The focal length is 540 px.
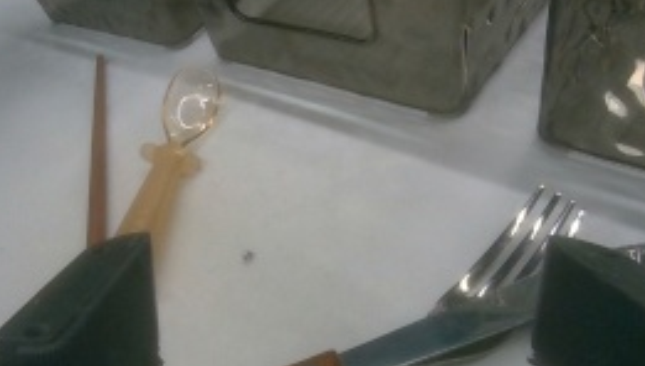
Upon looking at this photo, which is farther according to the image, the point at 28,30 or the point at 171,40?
the point at 28,30

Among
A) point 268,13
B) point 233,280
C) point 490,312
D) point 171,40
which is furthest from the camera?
point 171,40

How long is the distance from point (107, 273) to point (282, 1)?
0.189 m

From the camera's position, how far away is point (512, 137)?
219 mm

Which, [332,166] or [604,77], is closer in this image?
[604,77]

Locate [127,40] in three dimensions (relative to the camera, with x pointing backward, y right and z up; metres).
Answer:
(-0.349, -0.126, 0.091)

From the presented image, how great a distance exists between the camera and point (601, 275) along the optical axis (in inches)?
3.13

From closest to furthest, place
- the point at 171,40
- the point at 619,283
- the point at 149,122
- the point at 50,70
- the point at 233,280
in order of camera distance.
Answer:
the point at 619,283, the point at 233,280, the point at 149,122, the point at 171,40, the point at 50,70

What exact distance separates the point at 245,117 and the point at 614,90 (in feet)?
0.517

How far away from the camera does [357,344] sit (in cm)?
17.1

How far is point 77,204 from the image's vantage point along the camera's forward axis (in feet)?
0.822

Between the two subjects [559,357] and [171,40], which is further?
[171,40]

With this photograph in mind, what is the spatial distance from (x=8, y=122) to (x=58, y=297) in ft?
0.956

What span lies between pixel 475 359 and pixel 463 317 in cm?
1.3

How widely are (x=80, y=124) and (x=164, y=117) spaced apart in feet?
0.176

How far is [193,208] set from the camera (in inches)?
9.06

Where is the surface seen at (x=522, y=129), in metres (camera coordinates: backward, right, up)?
(-0.221, 0.080, 0.021)

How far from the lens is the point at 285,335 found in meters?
0.179

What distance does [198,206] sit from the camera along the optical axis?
0.231m

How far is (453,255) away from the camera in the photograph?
0.187 metres

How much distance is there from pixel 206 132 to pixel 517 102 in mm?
143

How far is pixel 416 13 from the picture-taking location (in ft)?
0.664

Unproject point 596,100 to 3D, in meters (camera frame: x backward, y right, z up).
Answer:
(-0.184, 0.090, 0.027)
